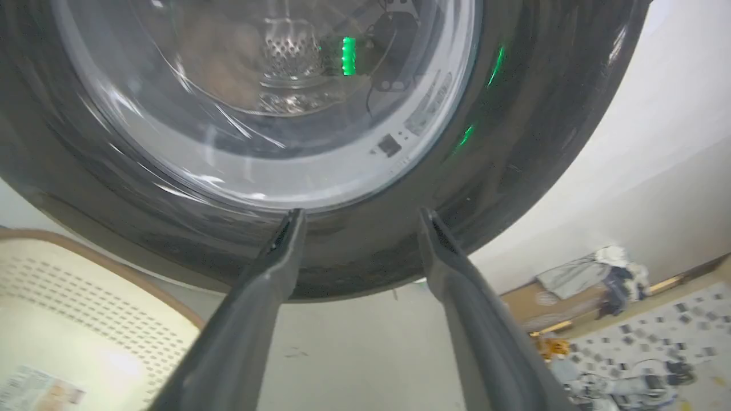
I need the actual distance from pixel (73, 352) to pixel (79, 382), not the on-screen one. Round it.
About 4 cm, straight-line.
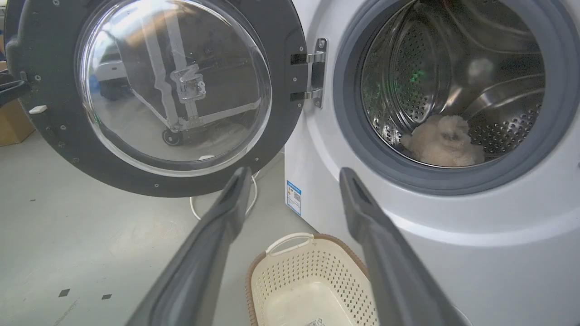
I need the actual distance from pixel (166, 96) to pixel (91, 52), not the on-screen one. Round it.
About 11 cm, straight-line.
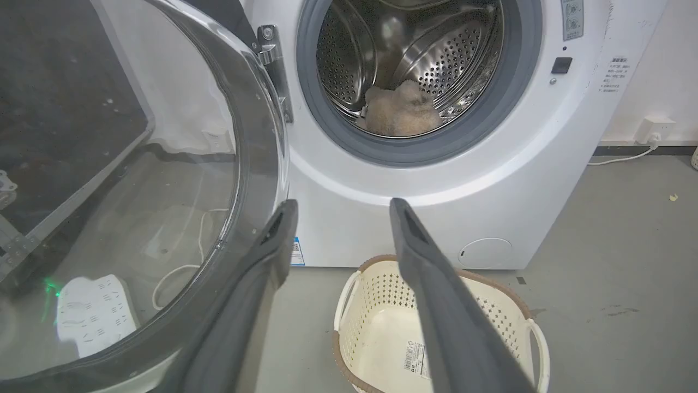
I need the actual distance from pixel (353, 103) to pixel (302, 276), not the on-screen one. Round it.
About 51 cm, straight-line.
